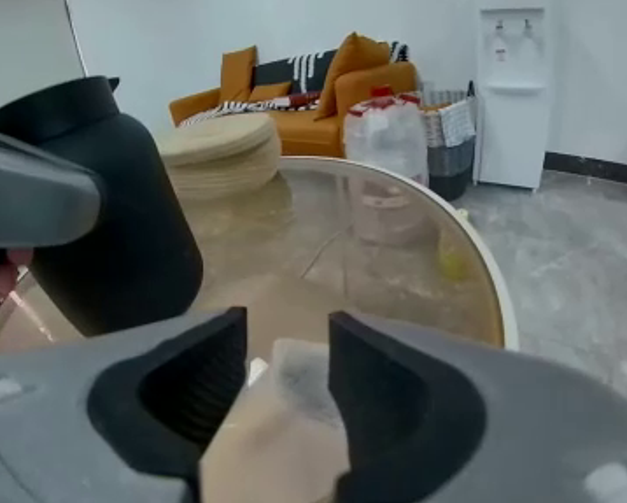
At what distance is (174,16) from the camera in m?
1.867

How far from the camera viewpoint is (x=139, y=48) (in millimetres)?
1832

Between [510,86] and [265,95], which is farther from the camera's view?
[265,95]

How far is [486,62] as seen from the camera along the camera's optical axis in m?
0.769

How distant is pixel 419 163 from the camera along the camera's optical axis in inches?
29.64

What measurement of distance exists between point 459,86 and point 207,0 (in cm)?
222.3

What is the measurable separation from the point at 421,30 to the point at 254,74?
1.312 meters

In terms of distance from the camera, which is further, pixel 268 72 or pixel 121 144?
pixel 268 72

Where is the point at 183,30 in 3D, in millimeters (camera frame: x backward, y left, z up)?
(-1931, 1356, 2253)

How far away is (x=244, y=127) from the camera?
34.5cm

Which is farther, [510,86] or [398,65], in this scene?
[398,65]

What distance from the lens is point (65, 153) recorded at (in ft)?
0.345

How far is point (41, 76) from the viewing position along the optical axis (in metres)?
1.353

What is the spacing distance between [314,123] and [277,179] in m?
0.722

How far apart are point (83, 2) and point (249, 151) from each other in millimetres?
3096

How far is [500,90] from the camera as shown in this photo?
2.617 ft

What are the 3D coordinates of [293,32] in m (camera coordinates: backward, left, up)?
(-1.392, 0.104, 1.459)
